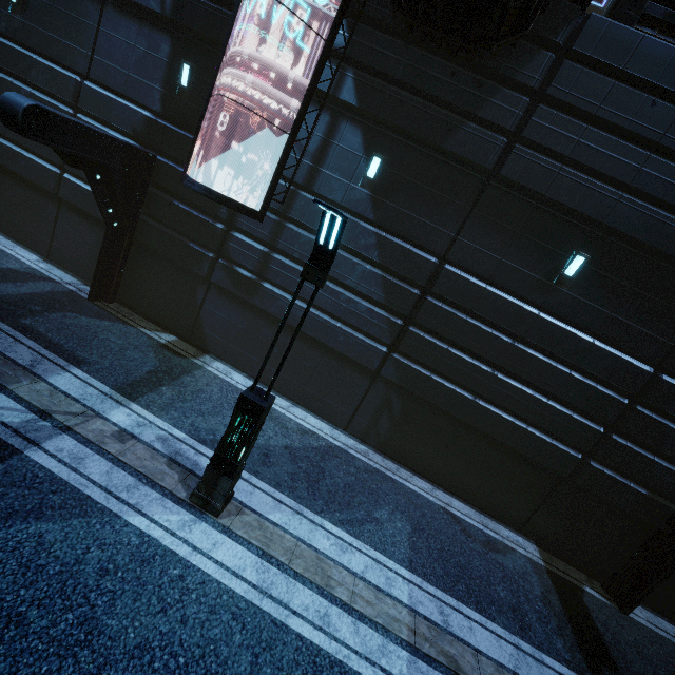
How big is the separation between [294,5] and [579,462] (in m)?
14.2

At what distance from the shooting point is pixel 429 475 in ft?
34.3

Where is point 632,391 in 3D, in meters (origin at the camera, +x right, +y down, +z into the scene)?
(7.51, 1.38, 8.59)

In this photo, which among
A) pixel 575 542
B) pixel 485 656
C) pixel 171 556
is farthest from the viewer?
pixel 575 542

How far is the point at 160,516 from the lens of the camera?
5.71 metres

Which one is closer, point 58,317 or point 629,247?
point 629,247

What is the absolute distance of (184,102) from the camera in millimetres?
9789

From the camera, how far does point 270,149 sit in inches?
375

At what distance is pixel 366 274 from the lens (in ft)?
31.0

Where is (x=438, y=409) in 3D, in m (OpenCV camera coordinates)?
(2.98, 2.14, 9.99)

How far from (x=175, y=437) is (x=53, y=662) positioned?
13.0 ft

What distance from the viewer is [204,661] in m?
4.31

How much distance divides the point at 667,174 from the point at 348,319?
804 centimetres

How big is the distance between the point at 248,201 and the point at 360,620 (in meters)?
10.1

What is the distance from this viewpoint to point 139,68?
32.3 feet

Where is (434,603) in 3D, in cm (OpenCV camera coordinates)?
(190, 524, 664)

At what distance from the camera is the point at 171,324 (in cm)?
1138

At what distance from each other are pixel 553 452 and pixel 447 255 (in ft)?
20.2

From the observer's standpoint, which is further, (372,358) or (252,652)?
(372,358)

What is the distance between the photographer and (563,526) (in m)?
9.88

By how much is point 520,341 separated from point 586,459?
12.3 feet

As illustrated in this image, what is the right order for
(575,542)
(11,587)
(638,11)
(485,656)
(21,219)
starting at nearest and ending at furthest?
(11,587) → (485,656) → (638,11) → (575,542) → (21,219)
